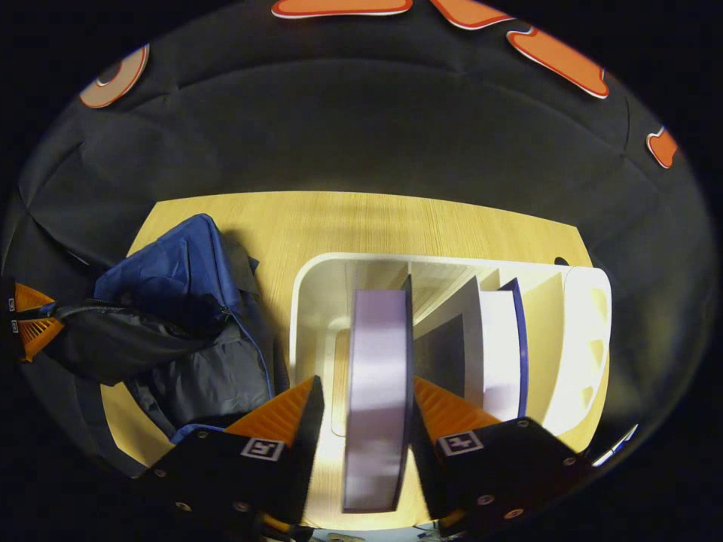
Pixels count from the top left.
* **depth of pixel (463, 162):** 12.3in
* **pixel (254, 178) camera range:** 15.0in
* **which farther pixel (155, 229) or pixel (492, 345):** pixel (155, 229)
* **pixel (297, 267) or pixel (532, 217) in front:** pixel (297, 267)
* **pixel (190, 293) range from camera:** 10.5in
